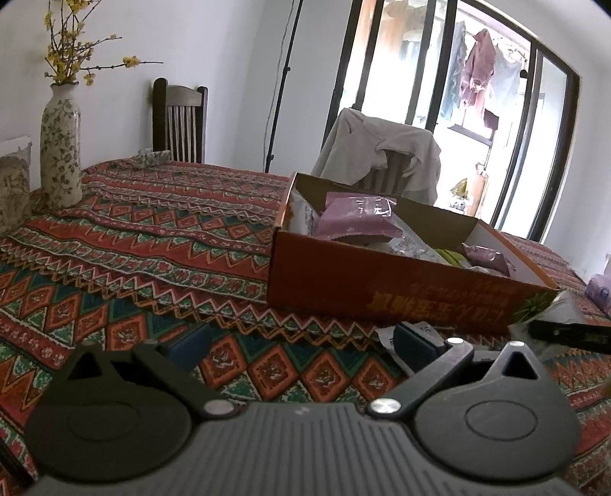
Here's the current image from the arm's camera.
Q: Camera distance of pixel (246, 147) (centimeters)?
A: 182.4 centimeters.
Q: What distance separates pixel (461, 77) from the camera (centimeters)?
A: 204.4 centimeters.
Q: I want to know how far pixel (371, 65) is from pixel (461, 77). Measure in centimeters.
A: 116.6 centimeters.
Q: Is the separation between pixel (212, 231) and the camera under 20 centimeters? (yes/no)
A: No.
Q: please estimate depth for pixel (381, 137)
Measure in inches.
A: 44.5 inches.
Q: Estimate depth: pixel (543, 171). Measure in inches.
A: 77.9 inches.
